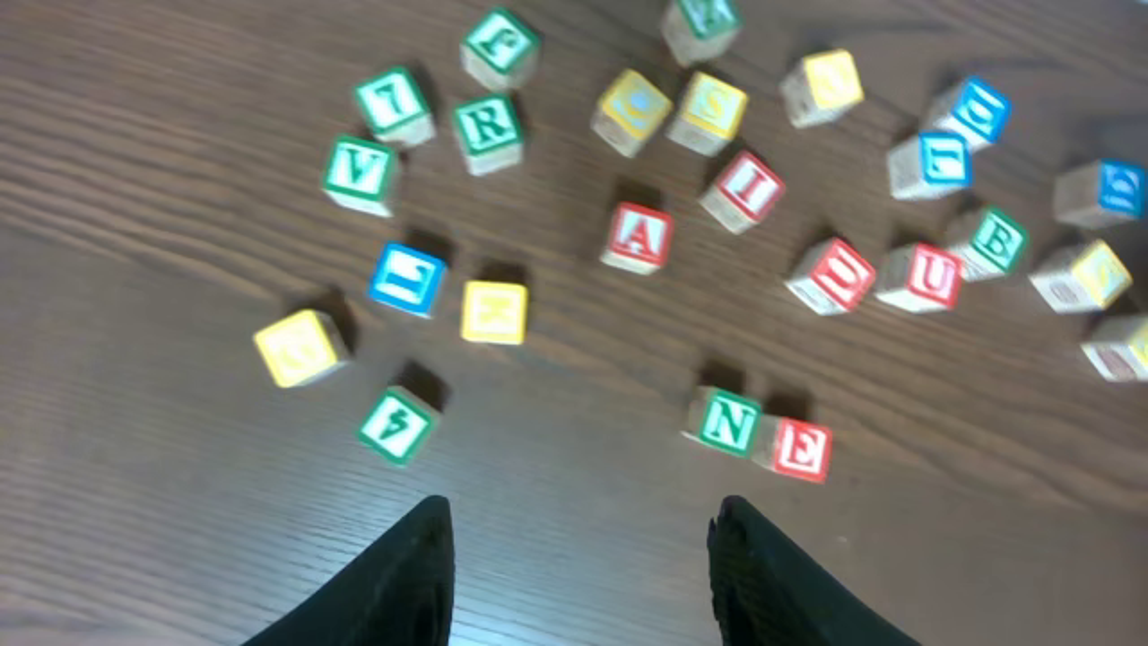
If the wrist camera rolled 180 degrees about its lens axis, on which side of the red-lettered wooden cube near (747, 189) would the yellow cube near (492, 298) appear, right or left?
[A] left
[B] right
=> B
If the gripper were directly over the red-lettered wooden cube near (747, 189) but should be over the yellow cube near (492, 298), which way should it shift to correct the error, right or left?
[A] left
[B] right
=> A
